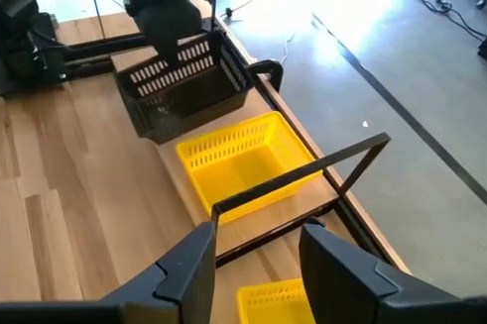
Check the distance from my fingertips to the yellow basket at x=243, y=162.
Answer: approximately 36.9 centimetres
